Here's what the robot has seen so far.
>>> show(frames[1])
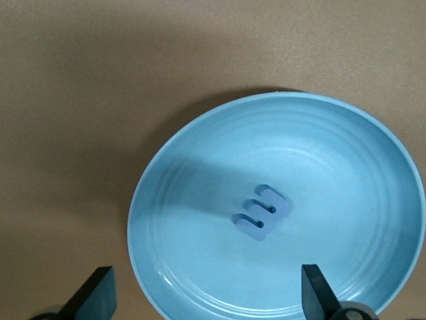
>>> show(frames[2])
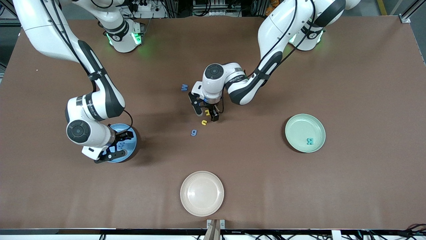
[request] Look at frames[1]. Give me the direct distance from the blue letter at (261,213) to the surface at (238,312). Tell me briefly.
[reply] Roughly 8.8 centimeters in a straight line.
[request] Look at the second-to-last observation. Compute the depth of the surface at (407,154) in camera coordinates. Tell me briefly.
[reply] Roughly 18.6 centimeters.
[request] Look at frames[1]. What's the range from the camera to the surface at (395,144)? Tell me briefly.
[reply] It's about 18.5 centimeters away.
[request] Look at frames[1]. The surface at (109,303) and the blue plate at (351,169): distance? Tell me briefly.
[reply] Approximately 16.7 centimeters.
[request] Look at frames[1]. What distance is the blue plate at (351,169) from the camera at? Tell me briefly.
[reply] About 21.2 centimeters.
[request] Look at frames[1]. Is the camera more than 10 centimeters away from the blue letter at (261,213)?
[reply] yep
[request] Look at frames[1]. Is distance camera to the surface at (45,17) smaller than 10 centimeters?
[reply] nope
